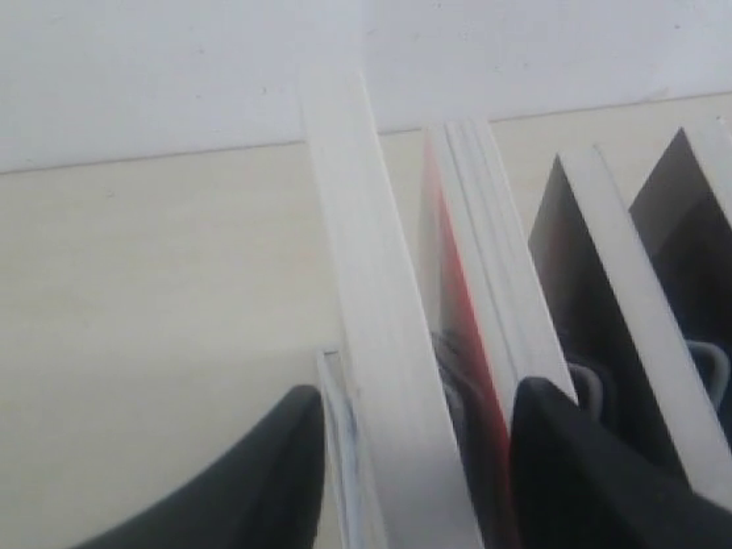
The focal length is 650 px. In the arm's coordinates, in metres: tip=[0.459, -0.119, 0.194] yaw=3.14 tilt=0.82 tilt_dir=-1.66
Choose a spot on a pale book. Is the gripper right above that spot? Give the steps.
Pale book: pixel (383, 396)
Going straight down, the gripper lands at: (424, 466)
Offset right in the picture ≈ -0.008 m
Offset up in the picture ≈ 0.014 m
Picture right, in the arm's axes = (cos(yaw), sin(yaw)) = (cos(3.14), sin(3.14)) = (-1.000, 0.002)
Picture up, in the arm's axes = (-sin(yaw), cos(yaw)) = (-0.002, -1.000)
Move = offset right × picture right + offset up × picture up = -0.008 × (-1.000, 0.002) + 0.014 × (-0.002, -1.000) = (0.008, -0.014) m
Goal = tip + move = (0.459, -0.119) + (0.008, -0.014) = (0.467, -0.133) m
Distance to move = √(0.008² + (-0.014)²) = 0.016 m
Lined up (within 0.02 m)? 0.016 < 0.02, so yes
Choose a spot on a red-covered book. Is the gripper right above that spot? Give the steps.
Red-covered book: pixel (468, 342)
Going straight down, the gripper lands at: (424, 466)
Offset right in the picture ≈ 0.012 m
Offset up in the picture ≈ 0.030 m
Picture right, in the arm's axes = (cos(yaw), sin(yaw)) = (cos(3.14), sin(3.14)) = (-1.000, 0.002)
Picture up, in the arm's axes = (-sin(yaw), cos(yaw)) = (-0.002, -1.000)
Move = offset right × picture right + offset up × picture up = 0.012 × (-1.000, 0.002) + 0.030 × (-0.002, -1.000) = (-0.012, -0.030) m
Goal = tip + move = (0.459, -0.119) + (-0.012, -0.030) = (0.447, -0.149) m
Distance to move = √((-0.012)² + (-0.030)²) = 0.032 m
Lined up (within 0.02 m)? 0.032 ≥ 0.02, so no
